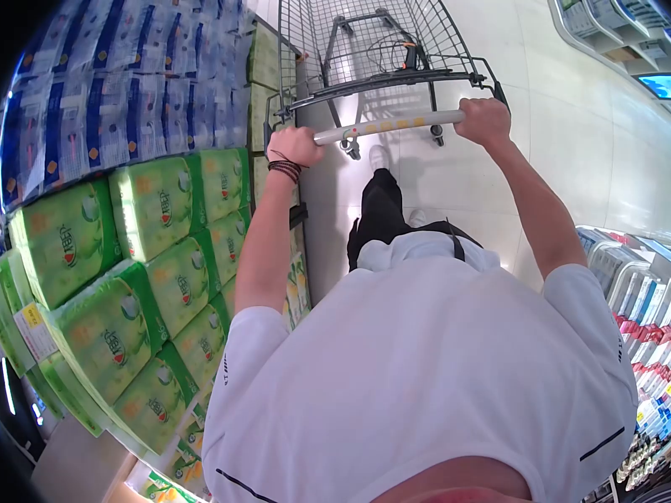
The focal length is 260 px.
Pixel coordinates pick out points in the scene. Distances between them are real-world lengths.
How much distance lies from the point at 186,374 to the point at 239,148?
0.708m

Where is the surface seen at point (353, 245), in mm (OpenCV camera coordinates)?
(47, -16, 673)

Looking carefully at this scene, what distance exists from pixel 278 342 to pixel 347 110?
1.314m

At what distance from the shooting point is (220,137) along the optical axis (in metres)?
0.705

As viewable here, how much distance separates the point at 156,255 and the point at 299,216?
1.038 m

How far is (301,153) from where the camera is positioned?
1.528ft

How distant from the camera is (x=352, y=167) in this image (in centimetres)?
139.4

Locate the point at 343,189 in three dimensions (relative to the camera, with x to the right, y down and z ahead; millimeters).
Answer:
(45, -360, 1459)

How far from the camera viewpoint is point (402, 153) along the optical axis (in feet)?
4.252

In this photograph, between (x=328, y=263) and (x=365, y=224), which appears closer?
(x=365, y=224)

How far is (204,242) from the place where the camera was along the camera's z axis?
2.179 ft

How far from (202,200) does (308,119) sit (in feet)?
2.741

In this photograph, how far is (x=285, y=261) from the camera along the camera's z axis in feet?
1.350

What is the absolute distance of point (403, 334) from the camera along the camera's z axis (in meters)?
0.257

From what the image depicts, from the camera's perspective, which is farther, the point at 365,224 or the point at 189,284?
the point at 365,224

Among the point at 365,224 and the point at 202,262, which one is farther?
the point at 365,224

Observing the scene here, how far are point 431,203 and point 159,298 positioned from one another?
4.356 ft

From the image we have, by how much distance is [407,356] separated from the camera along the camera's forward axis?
8.90 inches

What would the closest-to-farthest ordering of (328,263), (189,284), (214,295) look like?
(189,284) < (214,295) < (328,263)

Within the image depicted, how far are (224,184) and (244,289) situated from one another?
49.8 centimetres

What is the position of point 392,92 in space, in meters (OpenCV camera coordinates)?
(0.286, -0.865, 1.178)

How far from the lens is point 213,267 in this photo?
0.709 metres

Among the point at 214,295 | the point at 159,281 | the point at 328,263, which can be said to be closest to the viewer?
the point at 159,281
